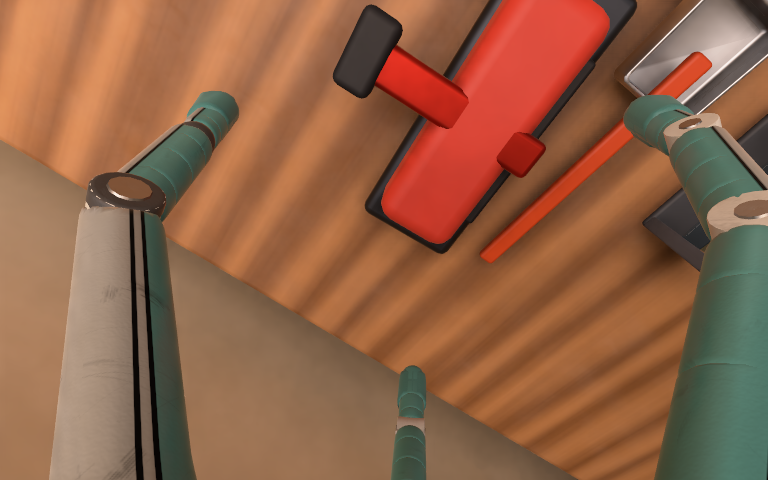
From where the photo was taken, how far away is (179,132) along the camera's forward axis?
115mm

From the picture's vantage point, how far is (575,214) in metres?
0.304

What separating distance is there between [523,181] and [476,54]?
11.9cm

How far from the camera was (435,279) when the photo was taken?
34.3 centimetres

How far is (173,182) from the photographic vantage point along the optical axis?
0.097 m

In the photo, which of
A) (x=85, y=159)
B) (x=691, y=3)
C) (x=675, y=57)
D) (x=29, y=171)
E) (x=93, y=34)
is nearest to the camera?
(x=691, y=3)

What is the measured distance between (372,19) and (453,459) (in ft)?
1.610

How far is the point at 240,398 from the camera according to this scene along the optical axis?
1.235 feet

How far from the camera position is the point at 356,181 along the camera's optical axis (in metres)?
0.309

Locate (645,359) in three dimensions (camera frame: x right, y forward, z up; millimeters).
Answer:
(246, 360, -112)

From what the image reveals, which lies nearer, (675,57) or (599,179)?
(675,57)

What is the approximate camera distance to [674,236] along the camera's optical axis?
26.5 centimetres

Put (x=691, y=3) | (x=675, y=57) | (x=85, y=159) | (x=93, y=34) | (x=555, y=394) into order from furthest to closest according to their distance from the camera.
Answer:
(x=555, y=394) > (x=85, y=159) > (x=93, y=34) > (x=675, y=57) > (x=691, y=3)

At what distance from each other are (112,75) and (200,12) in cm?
8.8

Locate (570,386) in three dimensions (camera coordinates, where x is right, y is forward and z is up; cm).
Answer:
(18.7, 38.4, -14.7)

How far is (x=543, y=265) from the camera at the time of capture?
32.6 cm

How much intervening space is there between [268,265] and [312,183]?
0.307 ft

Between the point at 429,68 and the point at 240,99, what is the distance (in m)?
0.155

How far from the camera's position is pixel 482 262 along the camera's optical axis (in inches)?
13.02

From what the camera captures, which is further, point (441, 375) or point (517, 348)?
point (441, 375)

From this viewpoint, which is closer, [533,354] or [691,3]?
[691,3]

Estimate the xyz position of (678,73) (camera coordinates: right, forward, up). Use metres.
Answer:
(0.177, 0.230, 0.100)

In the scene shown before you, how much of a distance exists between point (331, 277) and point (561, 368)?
241 millimetres
